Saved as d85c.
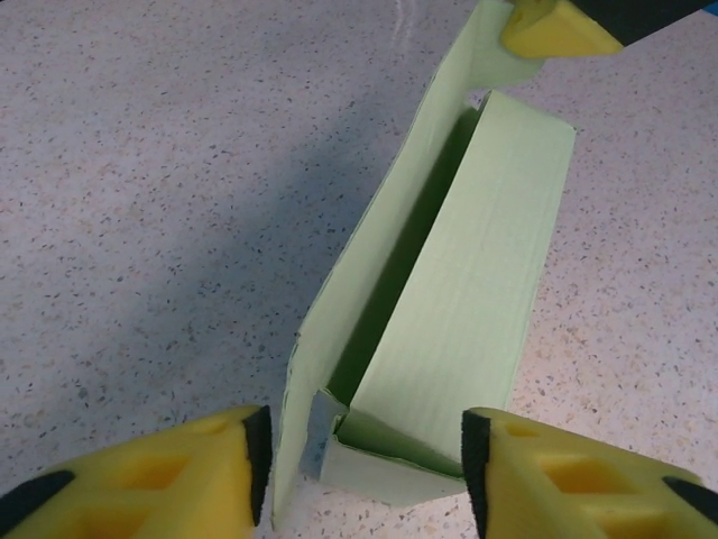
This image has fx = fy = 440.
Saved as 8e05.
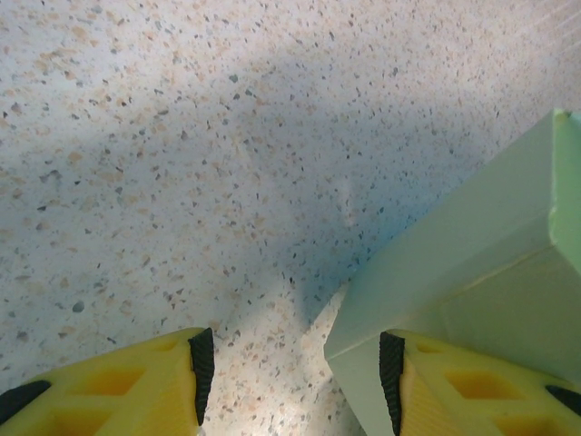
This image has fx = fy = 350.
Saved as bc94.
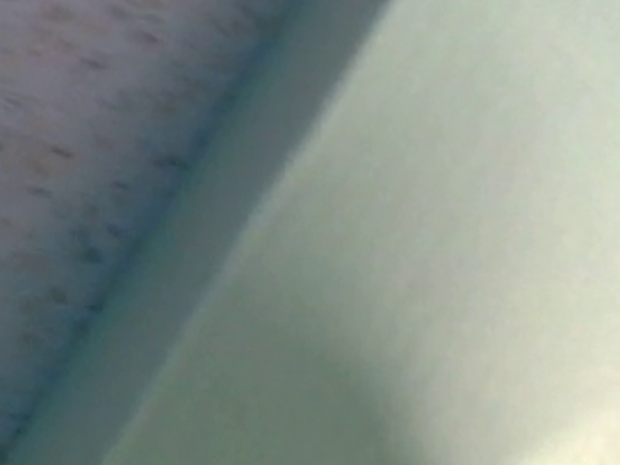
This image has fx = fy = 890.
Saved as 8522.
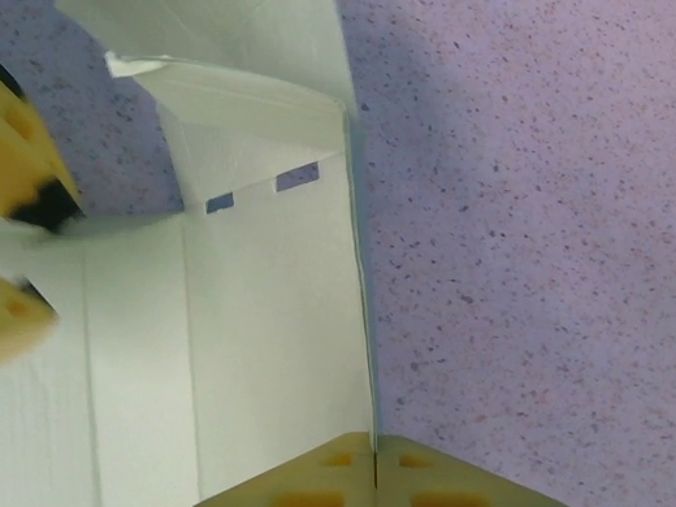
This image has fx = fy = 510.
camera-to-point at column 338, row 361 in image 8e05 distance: 5.0 inches
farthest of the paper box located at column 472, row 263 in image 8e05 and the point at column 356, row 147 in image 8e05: the point at column 356, row 147 in image 8e05
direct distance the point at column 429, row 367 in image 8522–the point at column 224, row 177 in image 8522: 5.2 inches
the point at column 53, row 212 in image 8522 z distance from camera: 6.6 inches
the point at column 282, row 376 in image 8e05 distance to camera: 5.4 inches
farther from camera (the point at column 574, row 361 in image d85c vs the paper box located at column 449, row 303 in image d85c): the point at column 574, row 361 in image d85c
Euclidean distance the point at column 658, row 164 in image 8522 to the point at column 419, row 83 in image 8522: 6.5 inches
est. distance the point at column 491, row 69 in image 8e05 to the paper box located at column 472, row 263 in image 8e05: 10.2 inches
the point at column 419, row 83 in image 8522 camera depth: 10.5 inches
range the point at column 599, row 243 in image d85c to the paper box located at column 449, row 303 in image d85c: 7.8 inches
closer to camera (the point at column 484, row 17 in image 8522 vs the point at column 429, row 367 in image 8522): the point at column 429, row 367 in image 8522
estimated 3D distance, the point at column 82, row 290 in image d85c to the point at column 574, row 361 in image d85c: 10.6 inches
